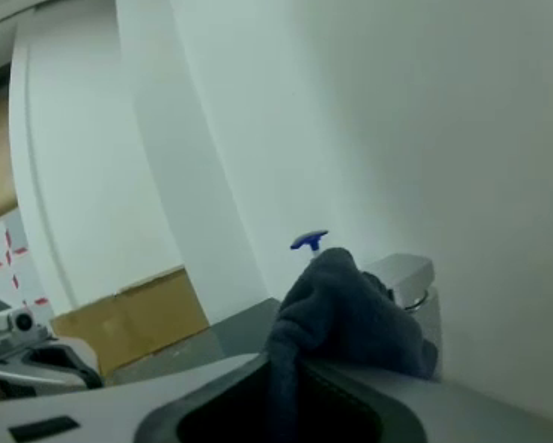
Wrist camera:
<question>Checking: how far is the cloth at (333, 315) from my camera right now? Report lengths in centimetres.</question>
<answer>About 9.9 cm.</answer>
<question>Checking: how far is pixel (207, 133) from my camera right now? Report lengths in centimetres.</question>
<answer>About 65.5 cm.</answer>
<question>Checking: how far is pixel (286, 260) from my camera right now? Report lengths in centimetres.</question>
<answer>About 46.9 cm.</answer>
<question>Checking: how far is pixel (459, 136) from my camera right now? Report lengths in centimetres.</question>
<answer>About 13.1 cm.</answer>
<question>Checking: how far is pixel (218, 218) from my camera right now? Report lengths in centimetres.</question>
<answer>About 64.4 cm.</answer>
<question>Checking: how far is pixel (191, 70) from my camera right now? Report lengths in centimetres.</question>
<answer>About 64.6 cm.</answer>
